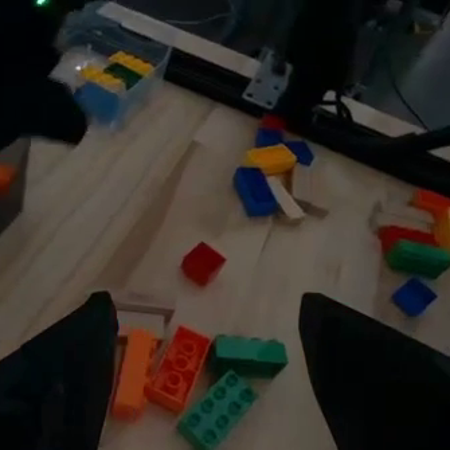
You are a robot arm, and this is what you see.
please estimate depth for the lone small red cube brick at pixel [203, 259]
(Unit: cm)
around 43.2cm
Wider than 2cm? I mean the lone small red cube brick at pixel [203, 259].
yes
